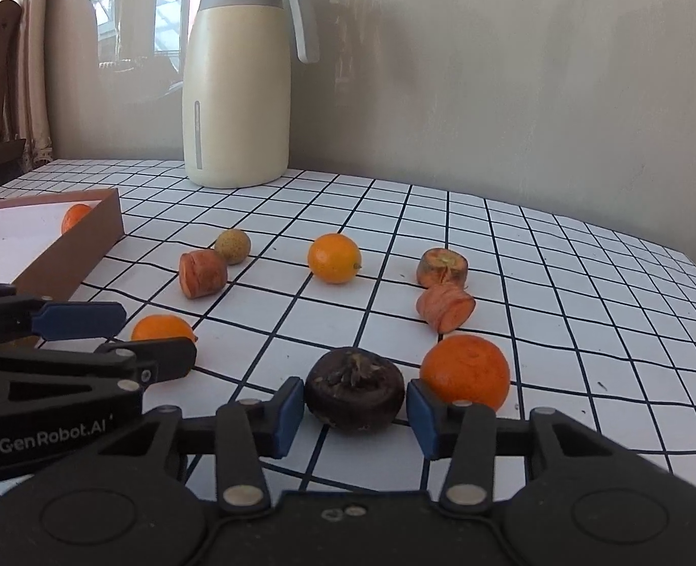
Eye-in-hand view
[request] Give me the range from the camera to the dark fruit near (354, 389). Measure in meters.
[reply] 0.14
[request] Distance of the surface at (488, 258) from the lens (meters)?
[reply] 0.31
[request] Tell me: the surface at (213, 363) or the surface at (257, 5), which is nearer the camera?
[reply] surface at (213, 363)
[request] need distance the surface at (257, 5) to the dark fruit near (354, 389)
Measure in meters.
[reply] 0.40
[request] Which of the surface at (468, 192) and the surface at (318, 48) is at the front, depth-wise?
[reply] surface at (318, 48)
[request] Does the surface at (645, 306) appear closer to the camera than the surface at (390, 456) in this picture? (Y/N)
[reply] N
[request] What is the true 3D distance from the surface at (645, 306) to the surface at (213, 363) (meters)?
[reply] 0.35
